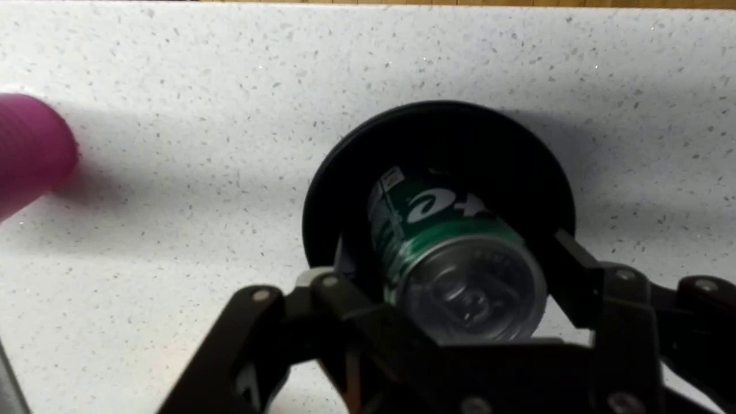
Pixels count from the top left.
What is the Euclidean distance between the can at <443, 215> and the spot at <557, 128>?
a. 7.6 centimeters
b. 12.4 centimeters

b. 12.4 centimeters

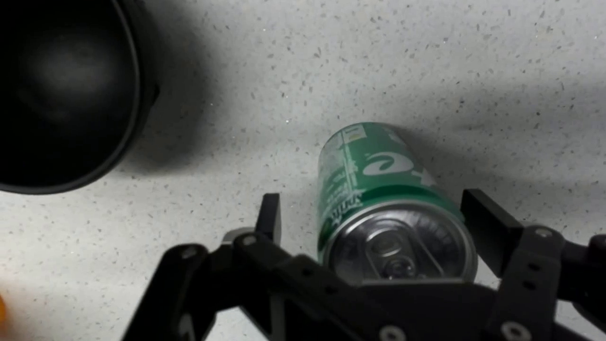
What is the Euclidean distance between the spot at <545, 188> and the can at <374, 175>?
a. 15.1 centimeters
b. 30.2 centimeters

a. 15.1 centimeters

